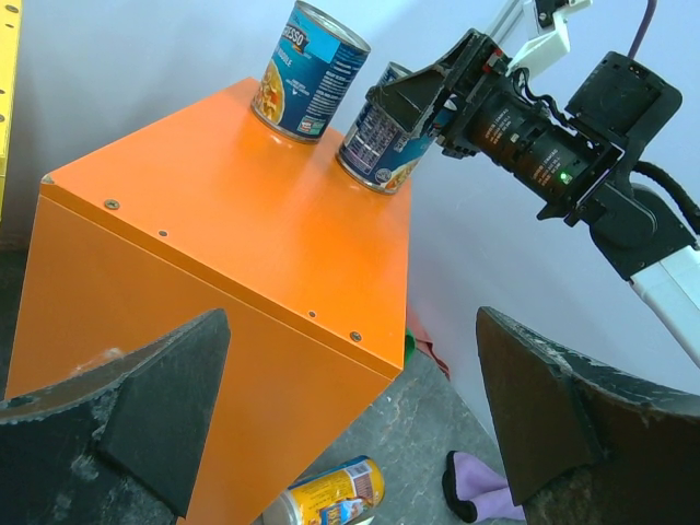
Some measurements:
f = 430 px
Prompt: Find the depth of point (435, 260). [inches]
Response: Maybe 37 in.

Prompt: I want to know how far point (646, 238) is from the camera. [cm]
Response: Close to 33 cm.

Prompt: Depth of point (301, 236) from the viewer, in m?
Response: About 0.33 m from the camera.

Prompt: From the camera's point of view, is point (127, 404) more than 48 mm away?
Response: yes

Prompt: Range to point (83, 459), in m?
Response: Roughly 0.07 m from the viewpoint.

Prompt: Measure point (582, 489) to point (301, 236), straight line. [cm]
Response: It comes to 27 cm.

